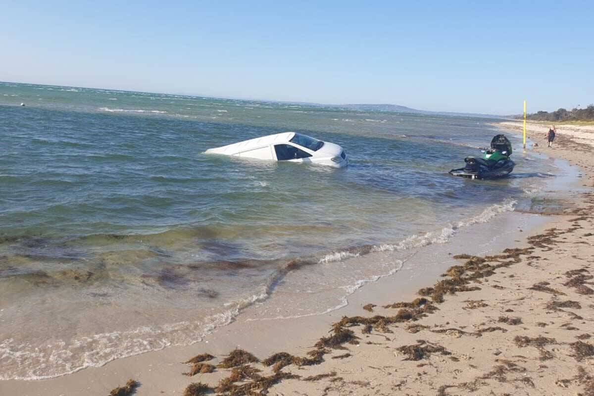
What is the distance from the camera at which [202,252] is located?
341 inches

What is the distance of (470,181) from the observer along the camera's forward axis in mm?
19500

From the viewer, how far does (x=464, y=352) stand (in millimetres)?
5055

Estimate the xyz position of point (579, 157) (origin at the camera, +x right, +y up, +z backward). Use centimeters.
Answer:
(1820, 260, -2892)

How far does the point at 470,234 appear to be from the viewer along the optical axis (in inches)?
432

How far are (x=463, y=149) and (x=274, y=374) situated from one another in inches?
1326

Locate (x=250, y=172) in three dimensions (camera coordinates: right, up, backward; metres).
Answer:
(-1.84, 1.00, -17.66)

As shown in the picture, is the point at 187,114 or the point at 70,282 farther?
the point at 187,114

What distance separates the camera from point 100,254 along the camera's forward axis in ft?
26.7

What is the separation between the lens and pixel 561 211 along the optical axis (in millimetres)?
13609

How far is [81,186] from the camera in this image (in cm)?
1327

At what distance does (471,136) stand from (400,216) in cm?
4469

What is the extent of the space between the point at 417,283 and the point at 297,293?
211 cm

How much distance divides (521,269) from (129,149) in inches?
723

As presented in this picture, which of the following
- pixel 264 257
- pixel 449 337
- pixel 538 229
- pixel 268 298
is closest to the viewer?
pixel 449 337

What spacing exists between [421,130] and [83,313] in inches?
2231

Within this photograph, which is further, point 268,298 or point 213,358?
point 268,298

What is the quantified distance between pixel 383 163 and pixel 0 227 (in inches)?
709

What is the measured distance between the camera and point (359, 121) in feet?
233

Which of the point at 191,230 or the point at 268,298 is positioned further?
the point at 191,230

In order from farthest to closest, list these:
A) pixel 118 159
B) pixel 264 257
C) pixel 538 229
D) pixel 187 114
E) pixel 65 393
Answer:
pixel 187 114 → pixel 118 159 → pixel 538 229 → pixel 264 257 → pixel 65 393

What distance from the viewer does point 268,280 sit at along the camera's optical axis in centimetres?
746

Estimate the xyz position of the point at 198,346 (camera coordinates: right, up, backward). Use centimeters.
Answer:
(-115, -174, -527)
